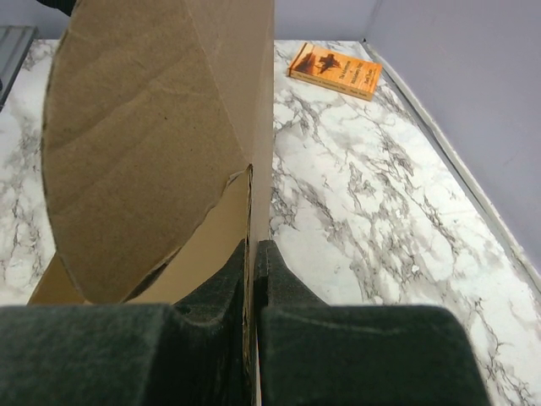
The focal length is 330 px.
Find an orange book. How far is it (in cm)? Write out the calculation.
Position in the image: (339, 72)
Opposite edges: (293, 59), (376, 83)
Size in the image = √((376 - 293)² + (83 - 59)²) = 86 px
Real size ≈ 17.3 cm
Depth = focal length × real size / size in the image = 330 × 17.3 / 86 = 66.4 cm
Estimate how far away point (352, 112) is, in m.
0.617
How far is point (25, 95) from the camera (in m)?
0.551
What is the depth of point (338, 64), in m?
0.677
